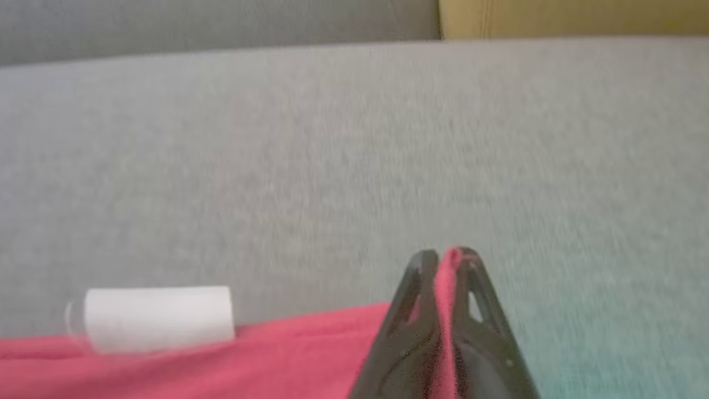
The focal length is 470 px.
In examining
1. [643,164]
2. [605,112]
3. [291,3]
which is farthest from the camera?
[291,3]

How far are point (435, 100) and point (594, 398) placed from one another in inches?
5.10

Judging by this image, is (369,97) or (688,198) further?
(369,97)

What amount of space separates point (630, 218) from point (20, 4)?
1.392ft

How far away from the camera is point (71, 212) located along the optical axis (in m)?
0.171

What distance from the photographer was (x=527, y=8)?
30.5 cm

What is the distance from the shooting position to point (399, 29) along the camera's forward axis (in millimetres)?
388

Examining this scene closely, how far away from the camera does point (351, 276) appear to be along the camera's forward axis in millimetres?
141

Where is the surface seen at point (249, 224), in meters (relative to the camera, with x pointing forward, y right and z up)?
(0.158, -0.033, -0.008)

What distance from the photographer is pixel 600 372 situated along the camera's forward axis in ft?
0.372

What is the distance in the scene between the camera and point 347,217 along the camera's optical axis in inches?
6.13

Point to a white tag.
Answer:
(156, 319)

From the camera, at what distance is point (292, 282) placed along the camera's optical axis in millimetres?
142

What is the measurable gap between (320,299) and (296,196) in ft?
0.137

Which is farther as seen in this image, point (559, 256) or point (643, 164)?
point (643, 164)

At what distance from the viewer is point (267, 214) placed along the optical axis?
0.526ft

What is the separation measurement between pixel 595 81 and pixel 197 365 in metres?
0.192

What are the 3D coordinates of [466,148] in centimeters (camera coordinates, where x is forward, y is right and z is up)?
(17.3, 4.2, 1.9)
